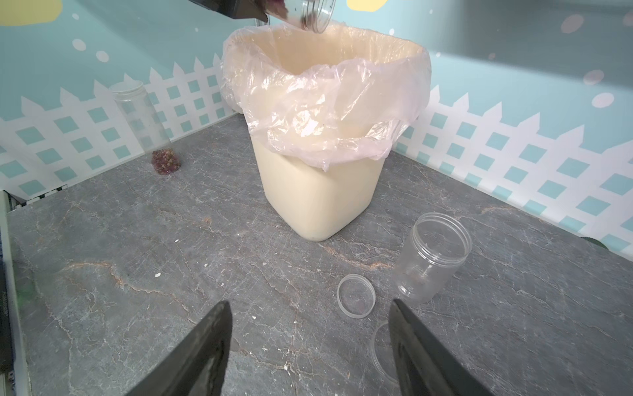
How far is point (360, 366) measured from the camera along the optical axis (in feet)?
0.90

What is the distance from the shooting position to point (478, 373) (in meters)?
0.27

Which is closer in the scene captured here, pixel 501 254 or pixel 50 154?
pixel 501 254

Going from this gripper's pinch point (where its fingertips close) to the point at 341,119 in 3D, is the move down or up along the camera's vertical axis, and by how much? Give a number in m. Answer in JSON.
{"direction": "up", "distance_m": 0.110}

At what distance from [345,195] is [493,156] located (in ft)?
1.30

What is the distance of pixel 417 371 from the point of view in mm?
76

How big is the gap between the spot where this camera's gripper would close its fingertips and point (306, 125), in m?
0.14

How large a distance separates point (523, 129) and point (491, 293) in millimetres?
312

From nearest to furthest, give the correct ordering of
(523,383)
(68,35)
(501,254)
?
(523,383)
(501,254)
(68,35)

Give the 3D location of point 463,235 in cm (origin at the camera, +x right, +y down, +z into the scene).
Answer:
(18.5, 4.9, 26.9)

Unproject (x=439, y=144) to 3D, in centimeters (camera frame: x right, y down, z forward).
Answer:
(32.2, -11.1, 55.6)

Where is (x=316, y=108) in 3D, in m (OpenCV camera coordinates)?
(0.004, -0.066, 0.188)

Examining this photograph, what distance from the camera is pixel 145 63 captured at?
0.56 m

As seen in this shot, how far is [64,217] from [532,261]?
857 mm

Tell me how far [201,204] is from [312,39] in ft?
1.16

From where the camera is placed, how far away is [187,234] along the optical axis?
0.40 meters

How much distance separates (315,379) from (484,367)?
0.21 m

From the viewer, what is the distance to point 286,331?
300mm

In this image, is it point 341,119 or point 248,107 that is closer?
point 341,119

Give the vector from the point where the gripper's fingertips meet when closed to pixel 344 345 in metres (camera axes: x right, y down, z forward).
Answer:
(0.043, 0.137, 0.195)

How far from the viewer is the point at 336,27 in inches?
14.38

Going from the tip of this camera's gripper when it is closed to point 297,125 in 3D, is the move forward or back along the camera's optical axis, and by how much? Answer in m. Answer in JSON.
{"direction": "forward", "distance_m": 0.102}

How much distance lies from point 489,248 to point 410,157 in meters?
0.30

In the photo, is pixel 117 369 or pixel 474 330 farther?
pixel 474 330

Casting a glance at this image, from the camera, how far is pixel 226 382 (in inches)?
10.35

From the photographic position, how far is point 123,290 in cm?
33.5

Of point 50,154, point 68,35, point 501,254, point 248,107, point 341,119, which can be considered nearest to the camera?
point 341,119
